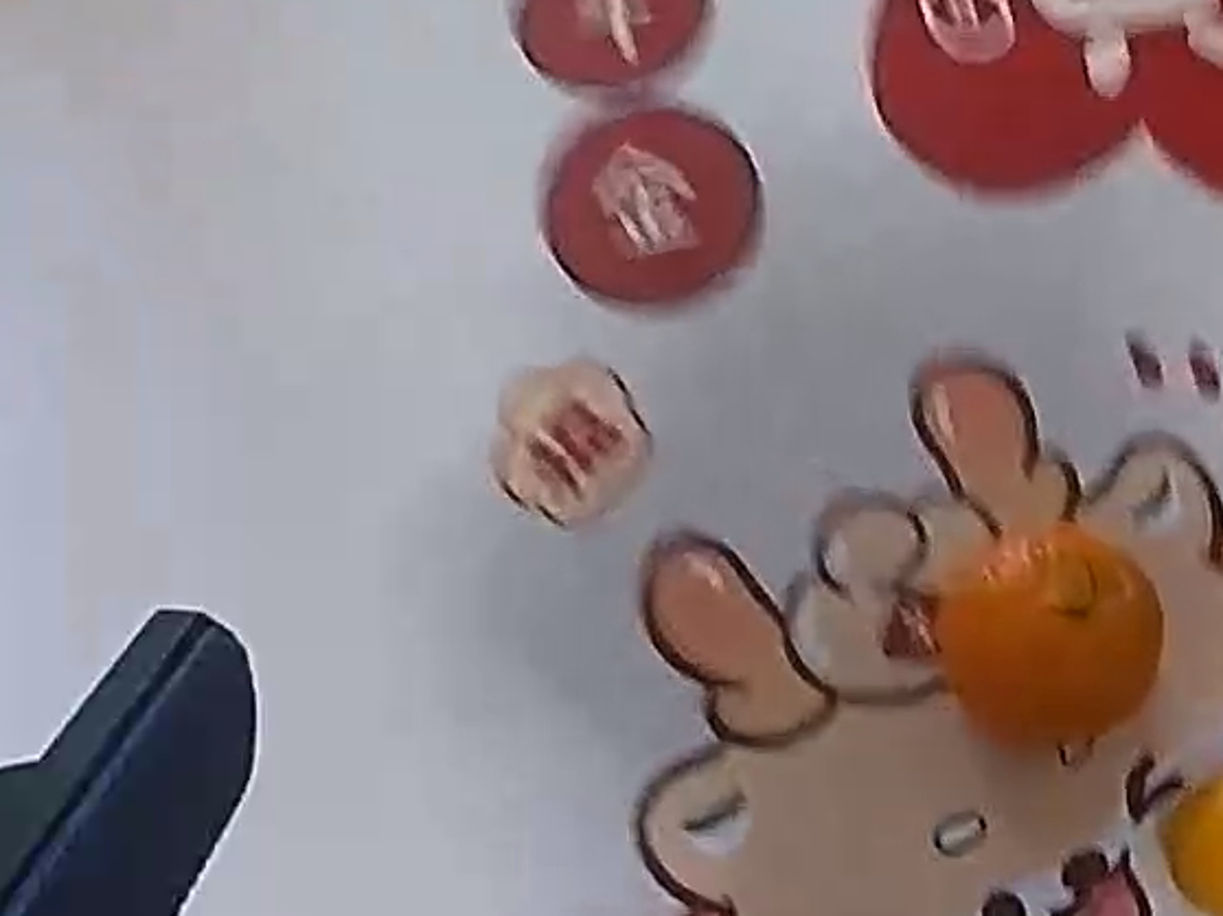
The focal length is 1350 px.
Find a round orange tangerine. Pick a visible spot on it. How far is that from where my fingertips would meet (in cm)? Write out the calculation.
Where the fingertips would meet: pixel (756, 610), depth ~ 13.1 cm
Round orange tangerine: pixel (1053, 627), depth ~ 24.3 cm
Ahead = object depth - fingertip depth = 24.3 - 13.1 = 11.2 cm
Right of the fingertips ~ 5.5 cm
Down from the fingertips ~ 3.4 cm
Distance = sqrt(ahead**2 + right**2 + down**2) = sqrt(11.2**2 + 5.5**2 + 3.4**2) = 12.9 cm
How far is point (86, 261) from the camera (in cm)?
33.2
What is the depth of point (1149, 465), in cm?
29.6
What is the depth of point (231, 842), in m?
0.25
